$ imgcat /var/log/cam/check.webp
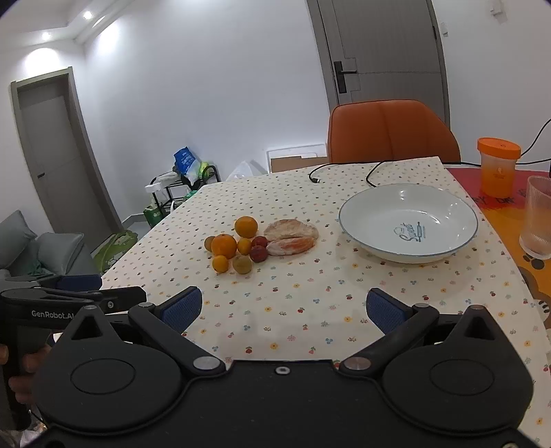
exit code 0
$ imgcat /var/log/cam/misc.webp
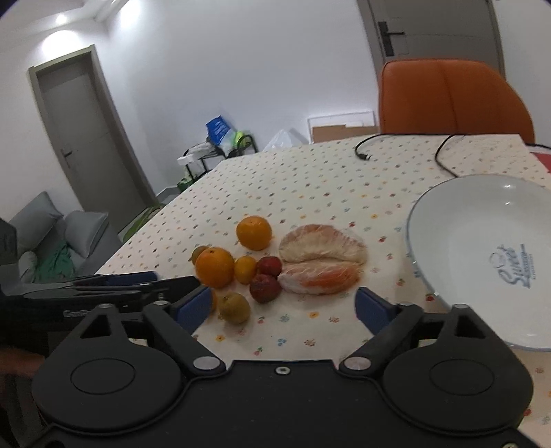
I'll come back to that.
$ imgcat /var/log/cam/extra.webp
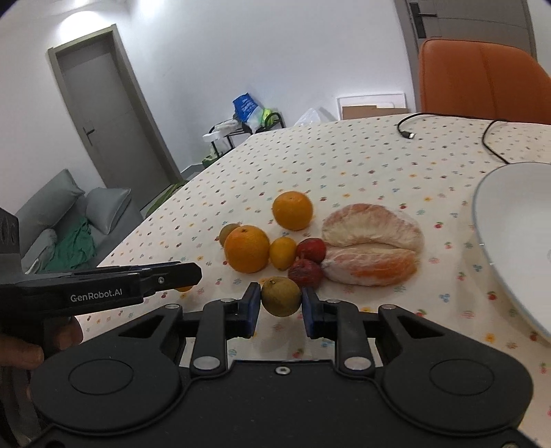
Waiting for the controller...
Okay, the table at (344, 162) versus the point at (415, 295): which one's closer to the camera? point at (415, 295)
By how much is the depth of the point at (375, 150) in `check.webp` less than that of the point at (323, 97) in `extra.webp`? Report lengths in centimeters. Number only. 86.0
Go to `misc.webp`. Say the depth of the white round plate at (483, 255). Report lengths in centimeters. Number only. 17.8
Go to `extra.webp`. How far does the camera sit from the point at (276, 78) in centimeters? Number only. 166.5
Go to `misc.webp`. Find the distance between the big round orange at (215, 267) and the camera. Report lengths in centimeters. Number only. 23.9
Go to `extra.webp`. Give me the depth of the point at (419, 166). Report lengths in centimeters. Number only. 27.6
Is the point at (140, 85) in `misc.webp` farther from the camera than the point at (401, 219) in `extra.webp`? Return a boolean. true
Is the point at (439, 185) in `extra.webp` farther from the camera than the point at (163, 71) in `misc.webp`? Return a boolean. false
